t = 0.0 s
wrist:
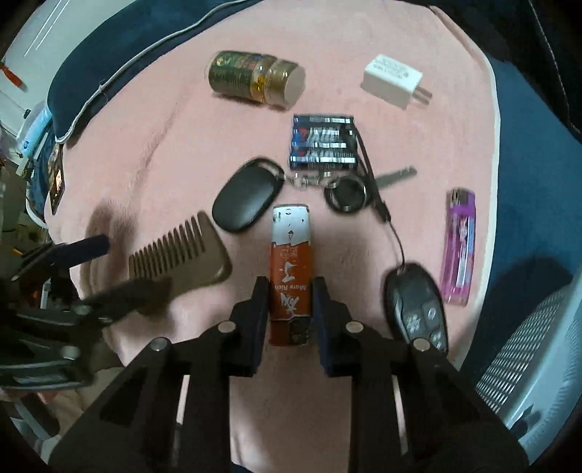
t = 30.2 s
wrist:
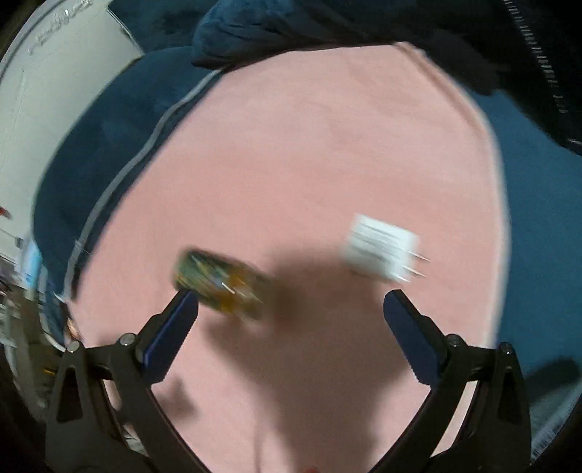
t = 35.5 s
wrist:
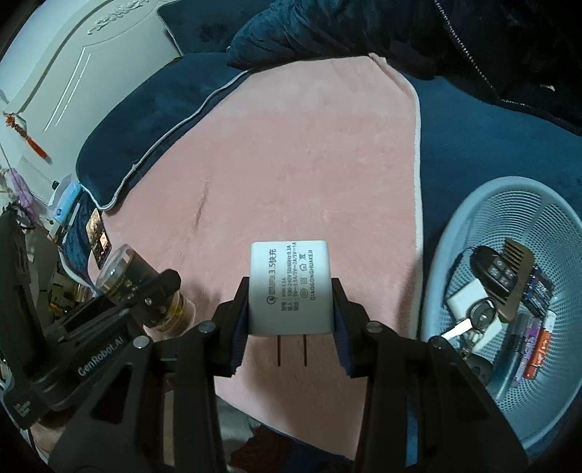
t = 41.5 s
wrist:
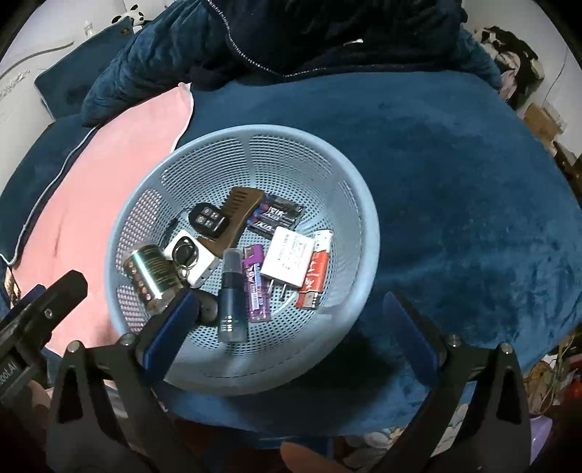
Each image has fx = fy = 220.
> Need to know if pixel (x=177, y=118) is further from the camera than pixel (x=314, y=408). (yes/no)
yes
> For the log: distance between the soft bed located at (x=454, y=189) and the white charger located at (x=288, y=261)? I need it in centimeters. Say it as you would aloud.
twenty-four centimetres
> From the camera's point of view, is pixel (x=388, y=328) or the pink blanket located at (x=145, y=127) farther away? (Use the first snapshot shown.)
the pink blanket located at (x=145, y=127)
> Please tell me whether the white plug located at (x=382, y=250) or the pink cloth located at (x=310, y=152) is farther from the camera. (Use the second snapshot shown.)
the pink cloth
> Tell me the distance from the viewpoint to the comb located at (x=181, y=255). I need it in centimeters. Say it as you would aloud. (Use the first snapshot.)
fourteen centimetres
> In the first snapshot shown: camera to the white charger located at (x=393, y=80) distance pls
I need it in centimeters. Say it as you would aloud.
fourteen centimetres
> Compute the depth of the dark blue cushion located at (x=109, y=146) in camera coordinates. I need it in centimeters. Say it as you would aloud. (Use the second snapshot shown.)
thirty-one centimetres
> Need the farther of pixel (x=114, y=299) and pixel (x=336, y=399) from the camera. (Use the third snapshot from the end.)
pixel (x=114, y=299)
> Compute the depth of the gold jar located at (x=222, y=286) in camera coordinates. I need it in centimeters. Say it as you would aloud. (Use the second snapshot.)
sixteen centimetres
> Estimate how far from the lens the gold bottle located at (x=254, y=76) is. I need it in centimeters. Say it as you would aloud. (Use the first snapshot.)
fourteen centimetres
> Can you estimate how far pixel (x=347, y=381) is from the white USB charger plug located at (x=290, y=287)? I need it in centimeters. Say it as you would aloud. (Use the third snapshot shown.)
fourteen centimetres
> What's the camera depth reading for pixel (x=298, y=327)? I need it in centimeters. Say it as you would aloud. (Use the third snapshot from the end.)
seventeen centimetres
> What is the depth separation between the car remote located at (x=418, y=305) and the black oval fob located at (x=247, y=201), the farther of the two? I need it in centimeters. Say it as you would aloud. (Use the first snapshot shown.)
four centimetres
